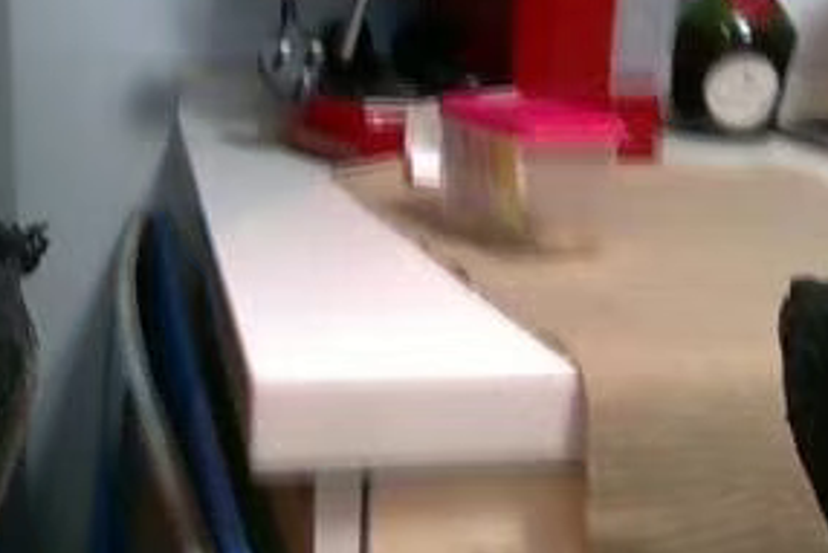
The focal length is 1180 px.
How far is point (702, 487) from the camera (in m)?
0.421
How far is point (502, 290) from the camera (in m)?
0.505
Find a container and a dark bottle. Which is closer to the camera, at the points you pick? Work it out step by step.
Container: at (525, 160), depth ≈ 54.4 cm
Dark bottle: at (731, 50), depth ≈ 89.6 cm
Compare the depths: 54.4 < 89.6
Closer to the camera: container
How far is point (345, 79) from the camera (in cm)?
84.6
